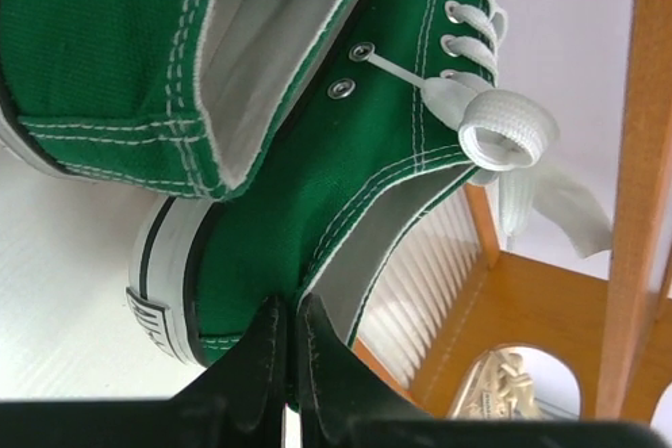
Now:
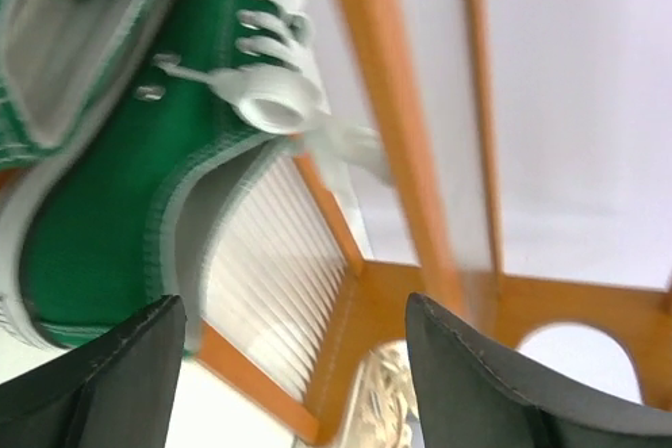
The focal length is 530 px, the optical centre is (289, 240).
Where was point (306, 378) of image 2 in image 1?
[415, 363]
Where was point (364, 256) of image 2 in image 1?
[501, 246]
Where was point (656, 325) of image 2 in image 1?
out of view
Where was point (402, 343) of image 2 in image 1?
[528, 350]
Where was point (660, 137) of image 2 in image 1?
out of view
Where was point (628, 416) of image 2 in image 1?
on the gripper
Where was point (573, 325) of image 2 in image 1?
out of view
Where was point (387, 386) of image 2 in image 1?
[501, 389]
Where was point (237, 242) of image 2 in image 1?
hidden
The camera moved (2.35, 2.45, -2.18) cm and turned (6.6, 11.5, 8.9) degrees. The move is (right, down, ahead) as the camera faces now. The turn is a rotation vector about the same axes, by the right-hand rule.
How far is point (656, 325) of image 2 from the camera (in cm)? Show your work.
Match in image 1: out of view, so can't triangulate
Depth ≈ 42.5 cm
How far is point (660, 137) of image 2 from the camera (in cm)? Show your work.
Match in image 1: out of view, so can't triangulate
Depth ≈ 40.3 cm
